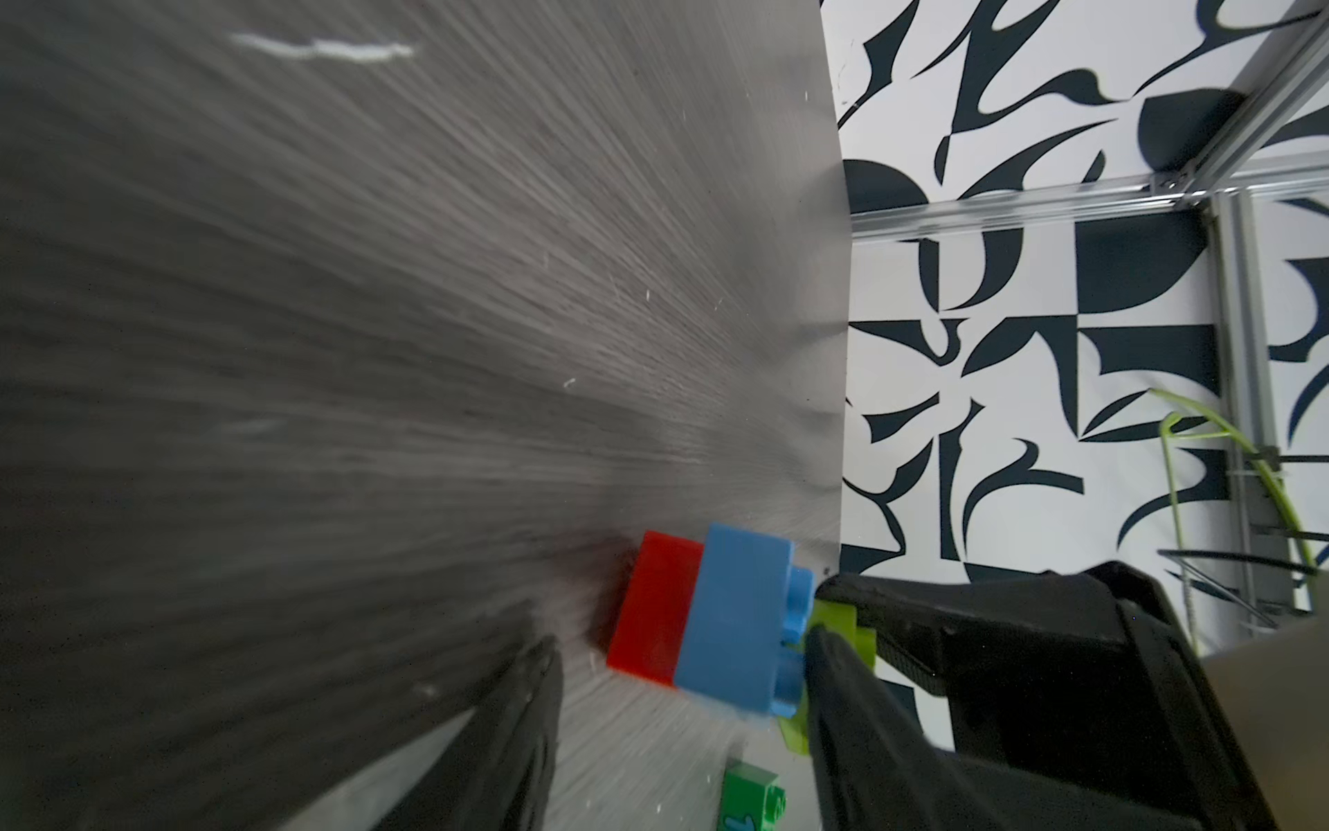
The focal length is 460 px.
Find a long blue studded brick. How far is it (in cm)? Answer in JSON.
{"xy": [749, 607], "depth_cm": 9.2}
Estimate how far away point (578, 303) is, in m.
0.101
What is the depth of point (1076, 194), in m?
0.641
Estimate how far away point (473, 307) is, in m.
0.076
